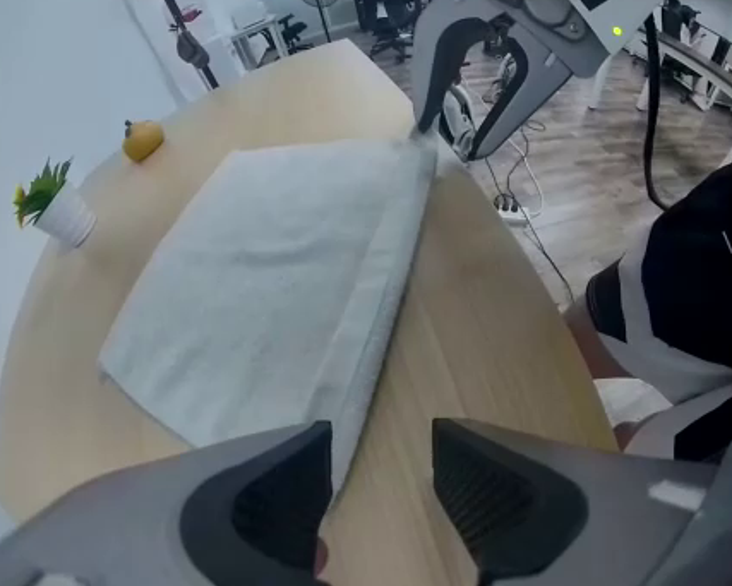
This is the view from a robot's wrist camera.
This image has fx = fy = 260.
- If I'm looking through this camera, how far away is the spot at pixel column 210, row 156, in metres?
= 0.327
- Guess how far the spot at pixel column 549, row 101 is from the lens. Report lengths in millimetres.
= 1545
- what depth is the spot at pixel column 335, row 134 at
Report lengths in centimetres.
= 27.1
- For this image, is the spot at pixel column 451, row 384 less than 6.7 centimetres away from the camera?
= nope
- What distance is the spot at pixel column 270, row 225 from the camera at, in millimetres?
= 216
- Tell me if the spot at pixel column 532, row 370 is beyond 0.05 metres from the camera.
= yep
